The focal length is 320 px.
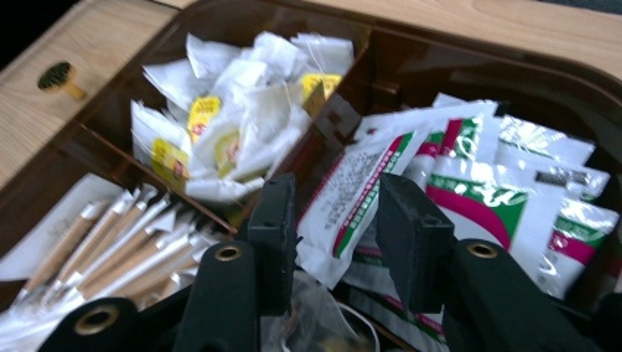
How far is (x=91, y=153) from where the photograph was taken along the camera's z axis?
0.189 meters

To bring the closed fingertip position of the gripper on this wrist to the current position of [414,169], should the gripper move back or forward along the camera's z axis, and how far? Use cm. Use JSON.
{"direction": "forward", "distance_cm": 2.7}

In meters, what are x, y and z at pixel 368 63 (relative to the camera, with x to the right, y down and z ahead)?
(0.033, -0.062, 0.177)

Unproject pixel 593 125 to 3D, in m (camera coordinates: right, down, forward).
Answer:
(0.118, -0.021, 0.132)

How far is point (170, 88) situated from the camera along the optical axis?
19.7 centimetres

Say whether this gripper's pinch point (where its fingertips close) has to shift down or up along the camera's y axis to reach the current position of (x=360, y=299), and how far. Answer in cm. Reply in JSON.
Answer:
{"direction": "down", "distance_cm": 4.6}

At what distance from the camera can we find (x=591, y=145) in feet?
0.434

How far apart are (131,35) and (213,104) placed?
0.212 metres

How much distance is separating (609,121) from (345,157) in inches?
4.43

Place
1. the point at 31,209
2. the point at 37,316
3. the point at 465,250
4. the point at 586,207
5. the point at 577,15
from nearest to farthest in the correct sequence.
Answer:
the point at 465,250, the point at 586,207, the point at 37,316, the point at 31,209, the point at 577,15

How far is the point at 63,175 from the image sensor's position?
0.599ft

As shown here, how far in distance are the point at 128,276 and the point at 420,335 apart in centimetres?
12.9

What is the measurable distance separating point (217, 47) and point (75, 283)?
0.541ft

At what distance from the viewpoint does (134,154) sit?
8.10 inches

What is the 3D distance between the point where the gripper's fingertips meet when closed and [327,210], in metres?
0.038

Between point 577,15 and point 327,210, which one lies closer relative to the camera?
point 327,210

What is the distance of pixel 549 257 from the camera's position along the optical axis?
11.5 cm

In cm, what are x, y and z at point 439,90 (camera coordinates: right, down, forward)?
(7.0, -4.7, 17.3)

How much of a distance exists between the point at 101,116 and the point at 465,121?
20.2 cm

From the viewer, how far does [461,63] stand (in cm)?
15.3

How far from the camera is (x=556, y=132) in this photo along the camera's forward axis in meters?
0.140

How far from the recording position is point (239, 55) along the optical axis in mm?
220

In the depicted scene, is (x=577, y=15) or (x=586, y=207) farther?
(x=577, y=15)

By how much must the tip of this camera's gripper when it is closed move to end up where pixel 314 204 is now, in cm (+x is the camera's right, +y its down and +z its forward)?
(-0.7, 0.8, 5.1)

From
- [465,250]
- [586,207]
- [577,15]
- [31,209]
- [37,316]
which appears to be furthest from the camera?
[577,15]

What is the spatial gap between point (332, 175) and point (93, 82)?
0.264m

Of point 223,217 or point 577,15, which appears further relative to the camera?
point 577,15
